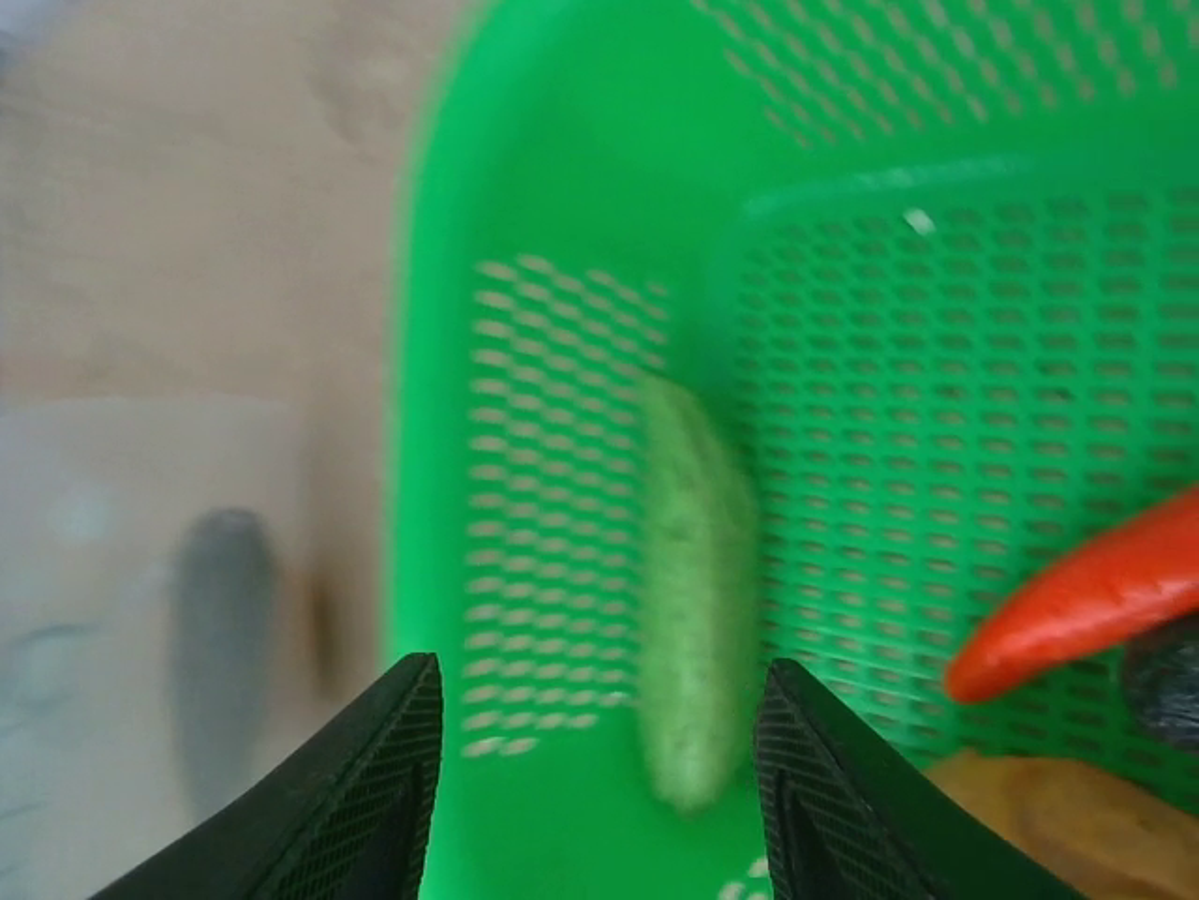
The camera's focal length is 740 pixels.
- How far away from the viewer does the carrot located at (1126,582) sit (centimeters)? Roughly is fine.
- Around 16 cm.
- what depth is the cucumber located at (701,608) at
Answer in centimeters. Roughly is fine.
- Its depth is about 21 cm.
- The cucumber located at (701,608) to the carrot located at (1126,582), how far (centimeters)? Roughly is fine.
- Just about 10 cm.
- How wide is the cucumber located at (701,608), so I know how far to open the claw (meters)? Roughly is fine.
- 0.03 m wide.
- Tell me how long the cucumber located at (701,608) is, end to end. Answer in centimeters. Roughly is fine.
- Somewhere around 12 cm.
